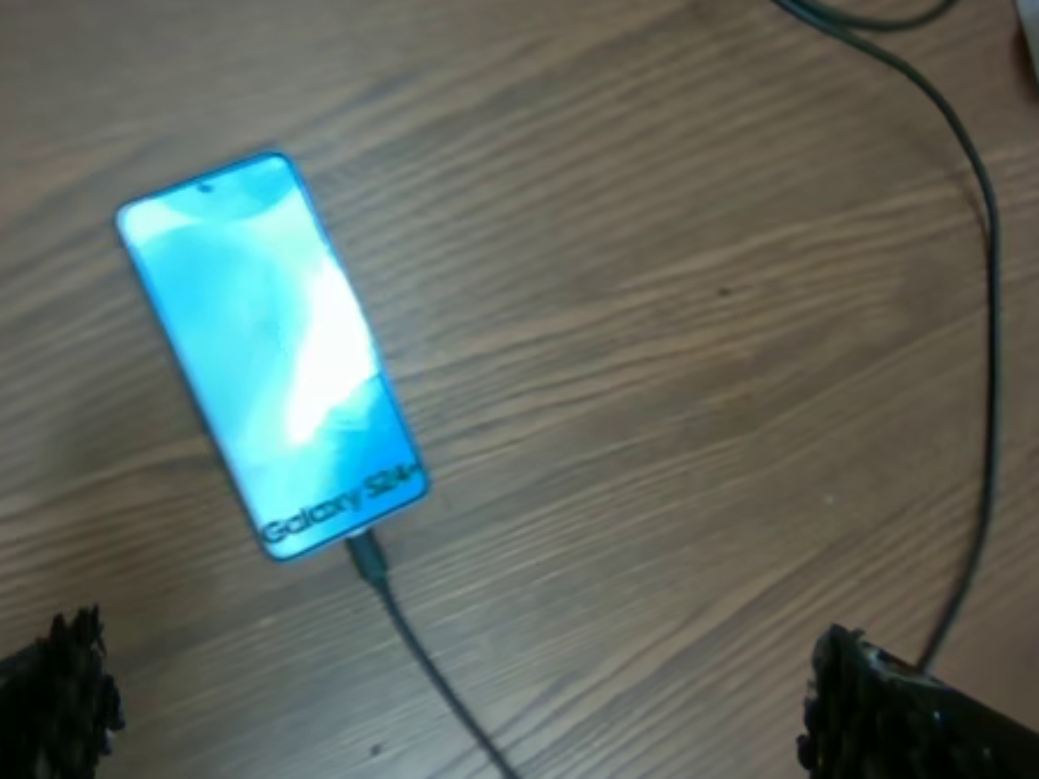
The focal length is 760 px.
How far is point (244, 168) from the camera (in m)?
0.30
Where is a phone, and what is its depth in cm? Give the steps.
Position in the image: (226, 239)
Edges: (197, 177), (358, 529)
Size in pixels = √((358 − 197)² + (529 − 177)²) = 387 px
True size ≈ 15.7 cm
Depth = focal length × true size ÷ size in pixels = 760 × 15.7 ÷ 387 = 30.8 cm
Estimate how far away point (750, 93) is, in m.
0.38
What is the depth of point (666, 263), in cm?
36.4
